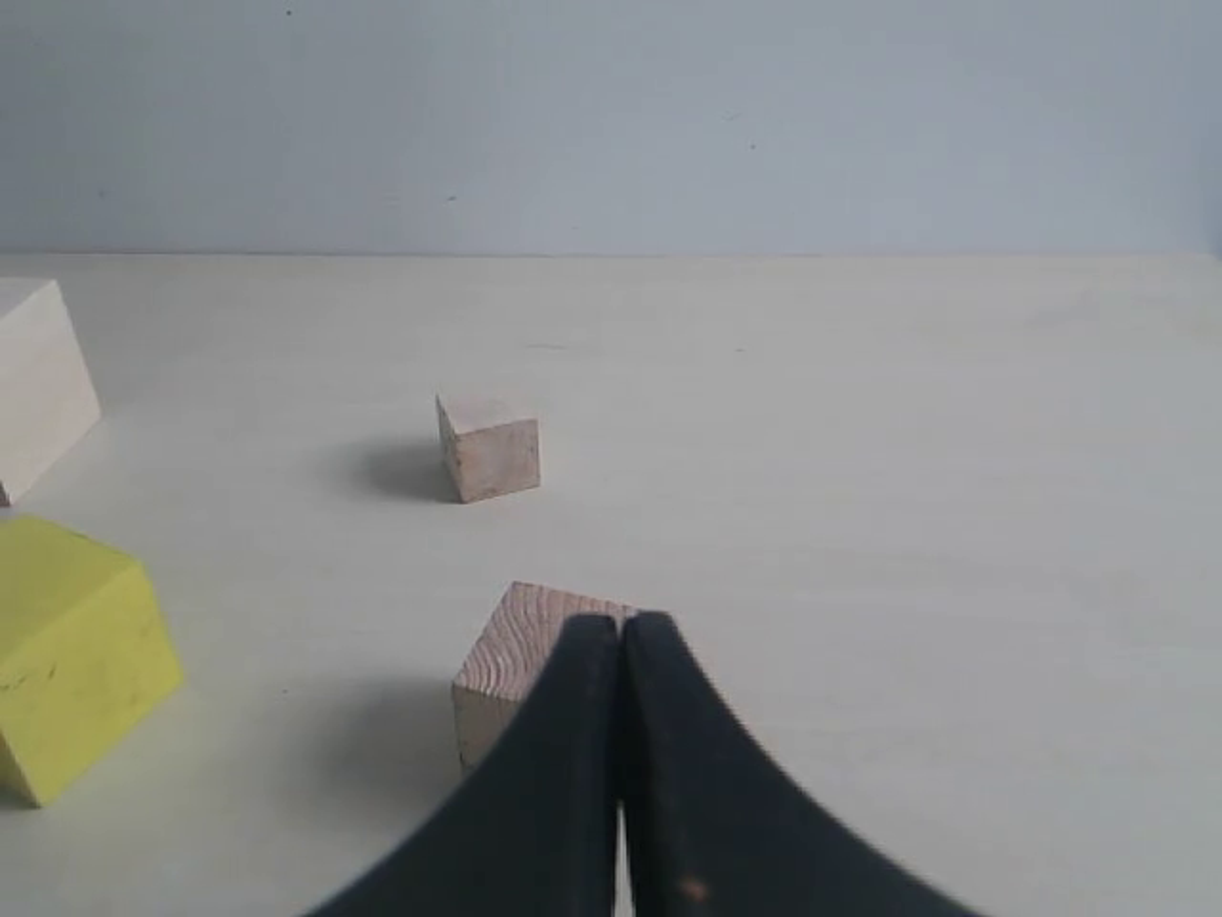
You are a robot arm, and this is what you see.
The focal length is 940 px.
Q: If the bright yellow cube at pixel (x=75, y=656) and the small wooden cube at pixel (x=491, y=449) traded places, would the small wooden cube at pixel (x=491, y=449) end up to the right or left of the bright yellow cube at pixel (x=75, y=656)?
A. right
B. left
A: B
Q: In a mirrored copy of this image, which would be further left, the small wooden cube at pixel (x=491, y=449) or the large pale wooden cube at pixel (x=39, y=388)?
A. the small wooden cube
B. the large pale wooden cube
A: A
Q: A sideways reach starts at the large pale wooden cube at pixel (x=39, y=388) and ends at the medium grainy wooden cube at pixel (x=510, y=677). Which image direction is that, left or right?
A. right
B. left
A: A
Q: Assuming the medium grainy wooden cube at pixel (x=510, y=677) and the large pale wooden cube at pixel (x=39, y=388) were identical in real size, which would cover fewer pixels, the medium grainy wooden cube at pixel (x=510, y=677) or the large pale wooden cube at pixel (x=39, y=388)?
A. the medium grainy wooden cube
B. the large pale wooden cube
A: B
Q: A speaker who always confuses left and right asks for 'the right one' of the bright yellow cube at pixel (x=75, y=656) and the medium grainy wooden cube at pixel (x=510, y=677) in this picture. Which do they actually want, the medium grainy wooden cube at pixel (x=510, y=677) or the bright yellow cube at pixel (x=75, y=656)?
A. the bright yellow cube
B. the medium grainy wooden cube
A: A
